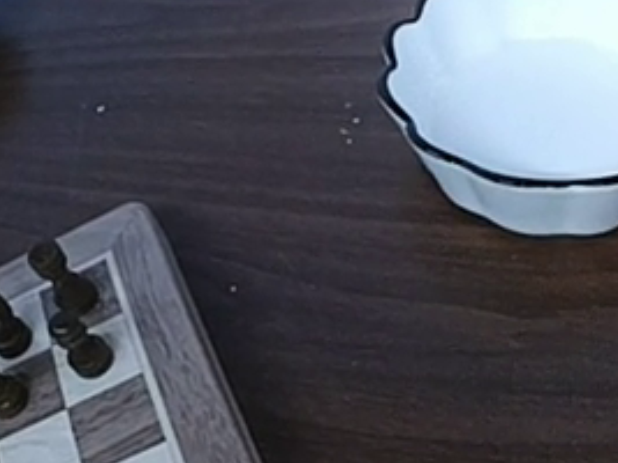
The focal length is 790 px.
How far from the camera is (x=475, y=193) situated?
0.937ft

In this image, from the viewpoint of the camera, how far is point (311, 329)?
0.294 m

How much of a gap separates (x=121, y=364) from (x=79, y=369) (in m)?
0.015

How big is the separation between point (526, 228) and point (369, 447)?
101 mm

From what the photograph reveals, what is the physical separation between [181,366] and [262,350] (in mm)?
38

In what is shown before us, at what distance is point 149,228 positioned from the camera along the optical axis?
0.312 metres

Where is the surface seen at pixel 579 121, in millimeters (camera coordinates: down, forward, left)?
(-47, 321, -116)

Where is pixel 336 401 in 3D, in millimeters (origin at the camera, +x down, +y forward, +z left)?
(60, 273, -10)

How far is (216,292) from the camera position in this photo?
1.034 ft

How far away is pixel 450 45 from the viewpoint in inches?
13.40

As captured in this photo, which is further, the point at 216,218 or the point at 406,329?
the point at 216,218

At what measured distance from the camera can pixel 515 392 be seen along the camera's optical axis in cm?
26.0

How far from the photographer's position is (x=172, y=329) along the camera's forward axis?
0.909 feet

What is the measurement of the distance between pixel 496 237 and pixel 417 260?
0.033 meters

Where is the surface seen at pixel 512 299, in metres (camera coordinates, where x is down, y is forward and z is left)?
(0.025, 0.283, -0.075)

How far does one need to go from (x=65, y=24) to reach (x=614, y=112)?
0.340m

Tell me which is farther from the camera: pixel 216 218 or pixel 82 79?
pixel 82 79

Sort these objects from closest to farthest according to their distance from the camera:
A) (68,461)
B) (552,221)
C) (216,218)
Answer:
(68,461) → (552,221) → (216,218)

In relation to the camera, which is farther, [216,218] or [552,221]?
[216,218]

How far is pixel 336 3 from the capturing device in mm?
425

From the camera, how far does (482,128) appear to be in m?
0.329

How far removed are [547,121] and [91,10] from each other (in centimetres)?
30.5

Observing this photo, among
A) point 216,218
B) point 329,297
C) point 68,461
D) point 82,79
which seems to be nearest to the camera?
point 68,461
